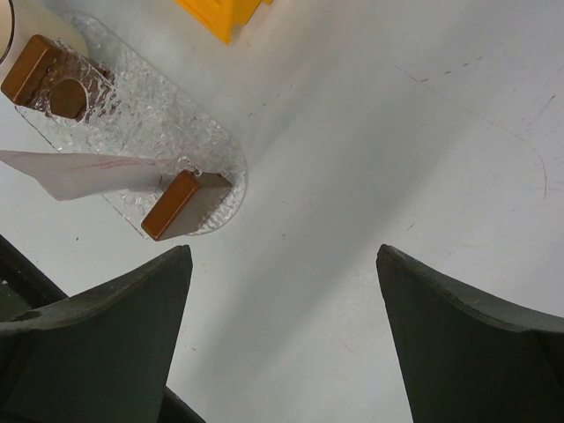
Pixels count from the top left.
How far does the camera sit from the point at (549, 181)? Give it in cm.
around 27.9 centimeters

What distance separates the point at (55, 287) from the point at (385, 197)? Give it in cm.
around 37.5 centimeters

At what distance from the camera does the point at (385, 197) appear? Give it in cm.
around 30.7 centimeters

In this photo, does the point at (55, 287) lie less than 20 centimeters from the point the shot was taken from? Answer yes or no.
no

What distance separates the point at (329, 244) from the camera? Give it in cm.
around 32.0 centimeters

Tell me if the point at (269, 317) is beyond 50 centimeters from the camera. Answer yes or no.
no

